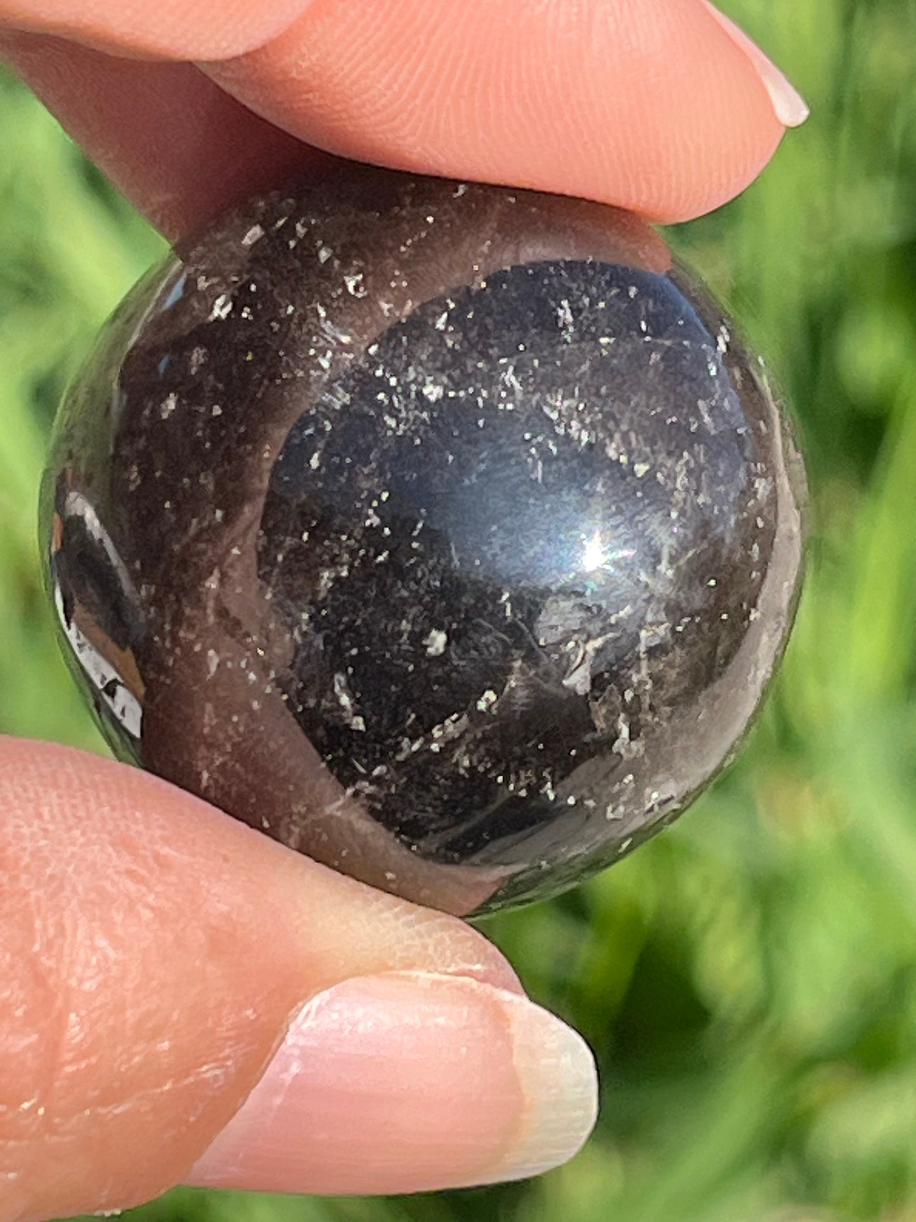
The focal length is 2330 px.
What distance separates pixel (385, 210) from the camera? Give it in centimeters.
10 cm
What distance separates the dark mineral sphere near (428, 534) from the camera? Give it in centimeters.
9 cm
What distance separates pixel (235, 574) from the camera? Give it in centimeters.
9 cm
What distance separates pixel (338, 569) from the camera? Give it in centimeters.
9 cm
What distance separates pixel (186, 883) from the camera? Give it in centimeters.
9 cm
